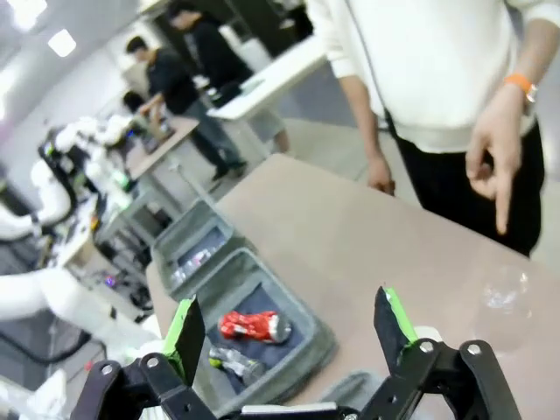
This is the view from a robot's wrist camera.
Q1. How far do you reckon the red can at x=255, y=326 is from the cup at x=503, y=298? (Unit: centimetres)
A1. It's about 40.5 cm.

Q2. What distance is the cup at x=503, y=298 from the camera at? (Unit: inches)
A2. It's about 14.5 in away.

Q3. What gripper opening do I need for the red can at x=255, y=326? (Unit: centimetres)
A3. About 4.5 cm across.

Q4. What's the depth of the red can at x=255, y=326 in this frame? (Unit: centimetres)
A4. 53.2 cm from the camera.

